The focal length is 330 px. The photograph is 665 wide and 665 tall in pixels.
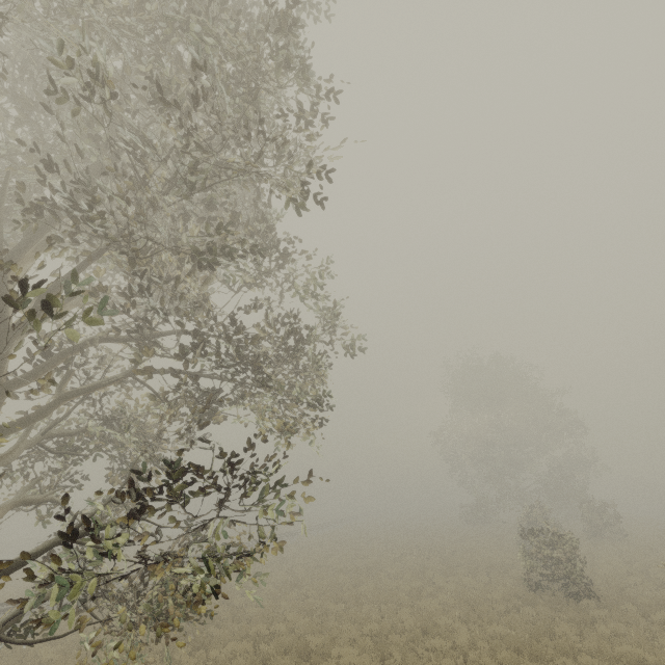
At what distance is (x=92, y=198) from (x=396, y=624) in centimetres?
1644

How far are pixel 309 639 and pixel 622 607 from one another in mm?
11862

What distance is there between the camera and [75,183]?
18.4 feet

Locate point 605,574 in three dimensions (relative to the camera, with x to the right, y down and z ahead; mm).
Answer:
(14458, 12806, 17625)

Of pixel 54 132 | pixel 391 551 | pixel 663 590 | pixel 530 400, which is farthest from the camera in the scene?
pixel 530 400

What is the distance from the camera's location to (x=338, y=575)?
800 inches

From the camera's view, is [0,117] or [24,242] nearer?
[24,242]

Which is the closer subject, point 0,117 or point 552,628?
point 0,117

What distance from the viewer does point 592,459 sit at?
3344cm

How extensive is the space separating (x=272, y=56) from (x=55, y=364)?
299 inches

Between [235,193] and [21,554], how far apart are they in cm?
630

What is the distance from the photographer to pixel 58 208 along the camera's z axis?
5902mm

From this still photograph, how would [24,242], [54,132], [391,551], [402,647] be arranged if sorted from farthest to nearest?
[391,551] > [402,647] > [54,132] > [24,242]

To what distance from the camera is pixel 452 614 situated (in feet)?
43.0

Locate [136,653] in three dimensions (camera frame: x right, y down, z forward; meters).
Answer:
(-4.58, 7.49, 7.77)

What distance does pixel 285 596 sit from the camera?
1680 cm

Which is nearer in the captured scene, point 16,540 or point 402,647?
point 402,647

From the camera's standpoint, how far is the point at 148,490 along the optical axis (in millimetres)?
4539
